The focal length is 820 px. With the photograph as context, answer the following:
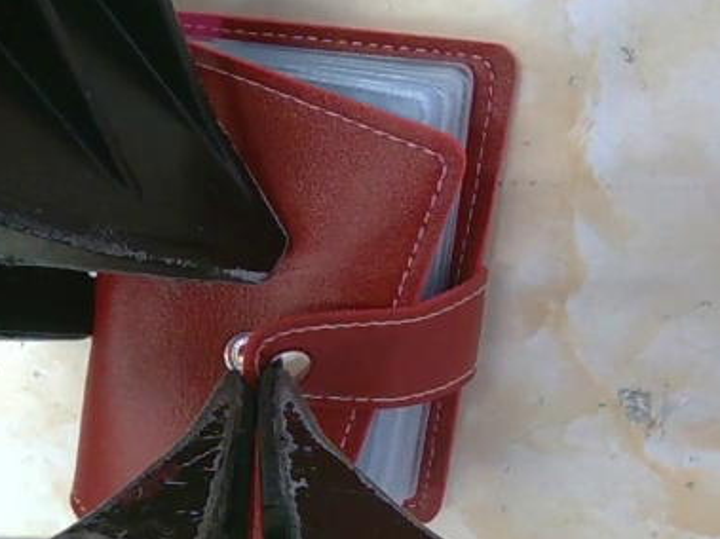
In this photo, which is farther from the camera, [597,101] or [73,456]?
[73,456]

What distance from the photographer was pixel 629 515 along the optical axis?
0.177 meters

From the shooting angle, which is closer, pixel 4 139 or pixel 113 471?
pixel 4 139

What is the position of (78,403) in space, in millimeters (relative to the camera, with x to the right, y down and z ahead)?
(-73, 35, 207)

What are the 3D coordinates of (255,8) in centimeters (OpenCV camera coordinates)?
(-2.1, -5.2, 16.3)

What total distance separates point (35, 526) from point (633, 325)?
16.9 cm

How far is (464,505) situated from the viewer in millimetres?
186

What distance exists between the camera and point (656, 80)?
0.491 ft

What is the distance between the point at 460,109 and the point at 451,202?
2.3cm

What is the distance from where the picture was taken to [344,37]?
0.160 metres

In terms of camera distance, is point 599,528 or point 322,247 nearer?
point 322,247

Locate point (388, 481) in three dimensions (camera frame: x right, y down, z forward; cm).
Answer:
(0.5, 4.4, 17.1)

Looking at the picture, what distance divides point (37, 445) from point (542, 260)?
14.2 centimetres

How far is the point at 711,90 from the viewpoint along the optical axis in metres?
0.148

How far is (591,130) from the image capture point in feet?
0.508

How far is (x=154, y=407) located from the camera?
0.161 metres

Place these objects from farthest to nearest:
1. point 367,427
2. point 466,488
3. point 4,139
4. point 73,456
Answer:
1. point 73,456
2. point 466,488
3. point 367,427
4. point 4,139

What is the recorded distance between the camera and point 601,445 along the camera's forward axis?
0.174 meters

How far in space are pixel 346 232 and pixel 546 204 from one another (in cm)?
4.1

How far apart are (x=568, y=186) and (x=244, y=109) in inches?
2.46

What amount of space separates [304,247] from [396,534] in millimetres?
75

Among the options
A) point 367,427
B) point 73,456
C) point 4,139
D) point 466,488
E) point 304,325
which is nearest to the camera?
point 4,139

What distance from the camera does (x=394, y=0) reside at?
0.156m
